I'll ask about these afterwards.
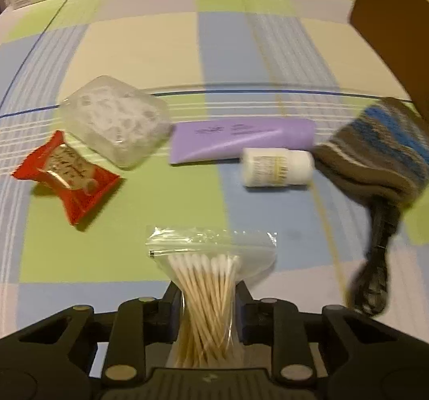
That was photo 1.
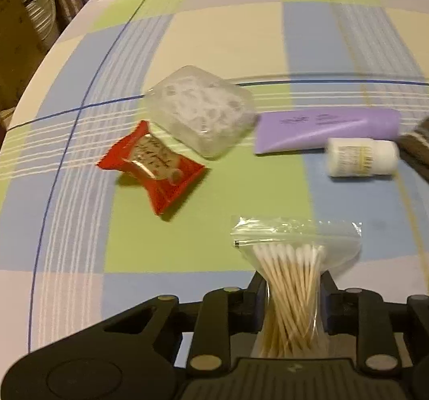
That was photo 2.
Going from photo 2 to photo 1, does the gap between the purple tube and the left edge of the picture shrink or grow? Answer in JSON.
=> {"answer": "shrink"}
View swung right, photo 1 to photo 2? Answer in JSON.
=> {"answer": "no"}
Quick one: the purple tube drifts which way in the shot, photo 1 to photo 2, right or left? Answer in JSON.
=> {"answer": "right"}
